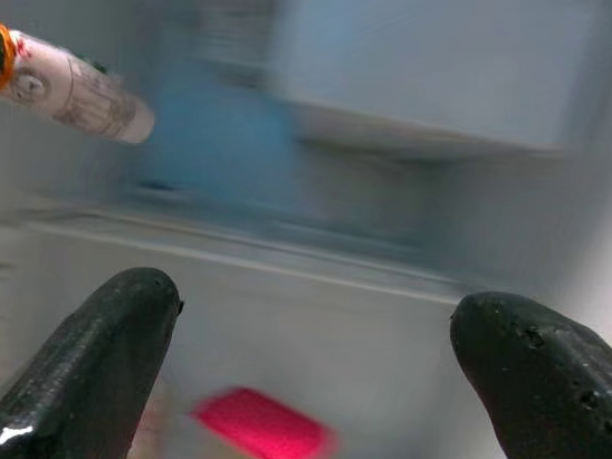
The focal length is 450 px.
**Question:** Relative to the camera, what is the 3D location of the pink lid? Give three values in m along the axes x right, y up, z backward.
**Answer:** (-0.009, -0.118, -0.319)

